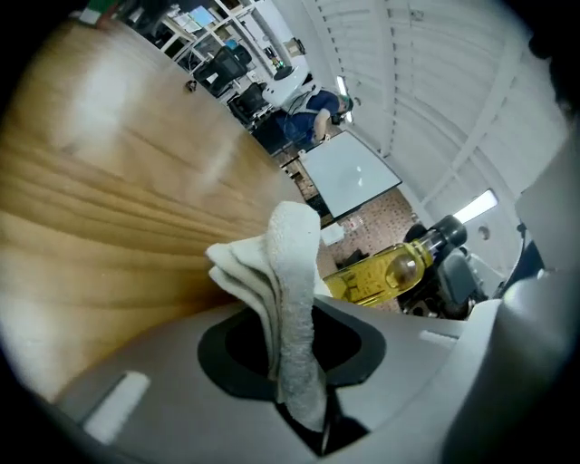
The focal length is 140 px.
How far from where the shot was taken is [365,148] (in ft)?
4.90

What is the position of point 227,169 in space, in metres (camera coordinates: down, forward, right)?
(-0.106, 0.213, -0.107)

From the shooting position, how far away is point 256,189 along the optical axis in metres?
0.28

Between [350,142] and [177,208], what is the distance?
2145mm

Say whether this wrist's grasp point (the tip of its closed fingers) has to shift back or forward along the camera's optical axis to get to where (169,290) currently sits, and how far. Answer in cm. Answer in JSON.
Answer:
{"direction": "back", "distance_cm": 3.9}

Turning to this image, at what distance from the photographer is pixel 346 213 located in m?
1.41

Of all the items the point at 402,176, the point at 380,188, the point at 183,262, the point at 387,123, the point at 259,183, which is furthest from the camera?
the point at 402,176

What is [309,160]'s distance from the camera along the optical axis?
1.83 m

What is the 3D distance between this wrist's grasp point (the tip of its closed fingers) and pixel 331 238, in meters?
2.64

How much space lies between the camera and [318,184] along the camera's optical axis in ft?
5.43

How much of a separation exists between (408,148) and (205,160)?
11.452 feet

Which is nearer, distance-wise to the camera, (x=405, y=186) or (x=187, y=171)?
(x=187, y=171)

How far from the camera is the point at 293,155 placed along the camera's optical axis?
365.8 cm

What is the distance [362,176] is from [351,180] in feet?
0.46

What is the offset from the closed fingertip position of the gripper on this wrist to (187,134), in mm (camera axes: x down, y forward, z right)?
(-194, 38, -159)

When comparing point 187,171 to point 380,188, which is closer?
point 187,171

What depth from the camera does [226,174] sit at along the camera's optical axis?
201 mm

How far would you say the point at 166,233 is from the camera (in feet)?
0.28

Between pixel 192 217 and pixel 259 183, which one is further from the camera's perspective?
pixel 259 183

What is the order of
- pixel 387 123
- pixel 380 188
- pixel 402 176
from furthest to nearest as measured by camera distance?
pixel 402 176
pixel 387 123
pixel 380 188

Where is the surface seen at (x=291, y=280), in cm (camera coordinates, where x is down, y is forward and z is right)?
(2.9, 7.6, 0.1)

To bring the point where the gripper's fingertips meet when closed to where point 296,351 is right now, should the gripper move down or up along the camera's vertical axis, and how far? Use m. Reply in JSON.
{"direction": "down", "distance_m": 0.024}

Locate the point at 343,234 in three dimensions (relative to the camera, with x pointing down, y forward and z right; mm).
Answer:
(83, 2639, 1078)

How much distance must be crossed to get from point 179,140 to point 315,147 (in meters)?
2.13

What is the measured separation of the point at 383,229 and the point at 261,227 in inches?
117.22

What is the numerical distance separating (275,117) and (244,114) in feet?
5.66

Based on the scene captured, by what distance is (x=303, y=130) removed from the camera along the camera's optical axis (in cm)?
101.6
